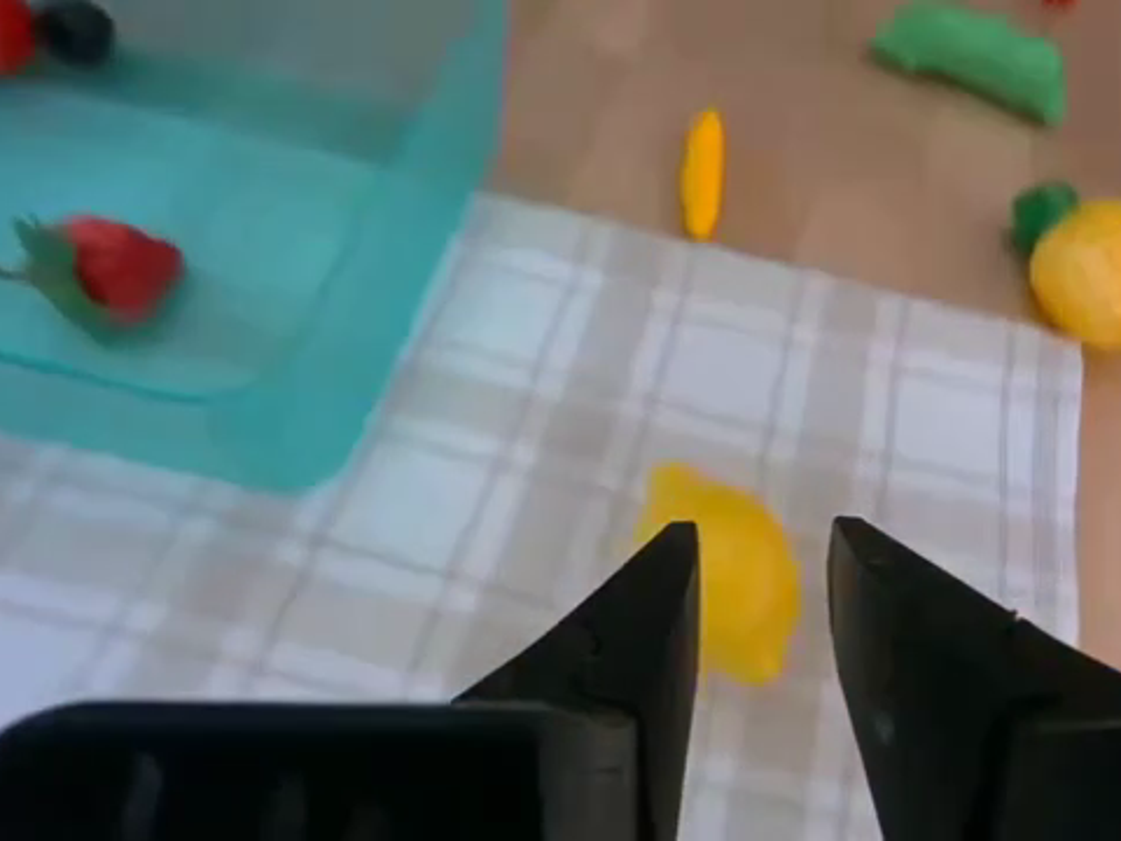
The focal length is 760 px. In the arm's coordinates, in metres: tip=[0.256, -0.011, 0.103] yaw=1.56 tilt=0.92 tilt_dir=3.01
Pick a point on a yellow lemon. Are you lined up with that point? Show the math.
Yellow lemon: at (732, 568)
Spot straight below the gripper: (652, 714)
Gap right in the picture ≈ 0.015 m
Gap up in the picture ≈ 0.027 m
Picture right, in the arm's axes = (cos(yaw), sin(yaw)) = (cos(1.56), sin(1.56)) = (0.011, 1.000)
Picture up, in the arm's axes = (-sin(yaw), cos(yaw)) = (-1.000, 0.011)
Move = gap right · picture right + gap up · picture up = 0.015 · (0.011, 1.000) + 0.027 · (-1.000, 0.011) = (-0.027, 0.015) m
Goal = tip + move = (0.256, -0.011) + (-0.027, 0.015) = (0.229, 0.004) m
Distance to move = √((-0.027)² + 0.015²) = 0.031 m
Lined up (within 0.02 m)? 0.031 ≥ 0.02, so no
